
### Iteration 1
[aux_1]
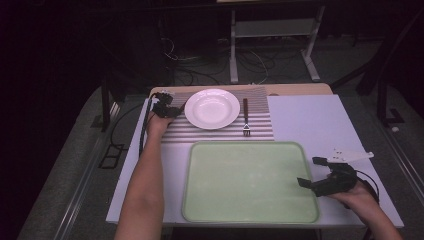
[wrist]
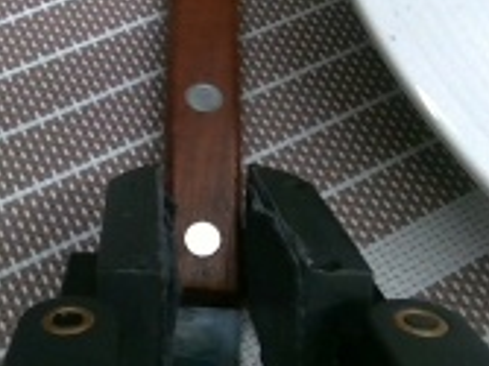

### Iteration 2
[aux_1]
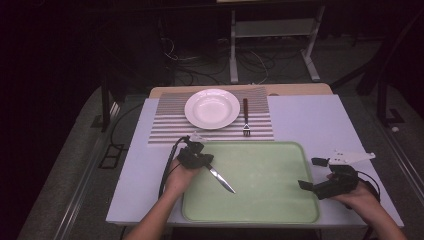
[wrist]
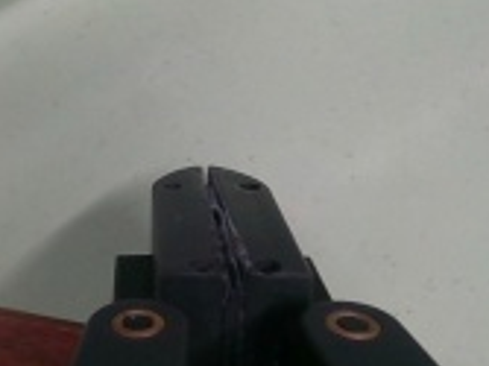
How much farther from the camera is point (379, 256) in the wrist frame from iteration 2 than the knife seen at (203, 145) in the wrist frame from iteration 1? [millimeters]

25 mm

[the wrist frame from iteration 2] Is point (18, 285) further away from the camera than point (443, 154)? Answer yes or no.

No

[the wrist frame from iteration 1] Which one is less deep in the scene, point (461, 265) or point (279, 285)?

Point (279, 285)

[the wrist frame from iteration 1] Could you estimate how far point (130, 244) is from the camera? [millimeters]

77 mm

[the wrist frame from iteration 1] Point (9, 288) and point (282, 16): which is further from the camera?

Point (282, 16)

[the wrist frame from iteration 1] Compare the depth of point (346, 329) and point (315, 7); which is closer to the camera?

Point (346, 329)

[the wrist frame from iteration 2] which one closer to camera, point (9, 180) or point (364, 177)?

Point (9, 180)

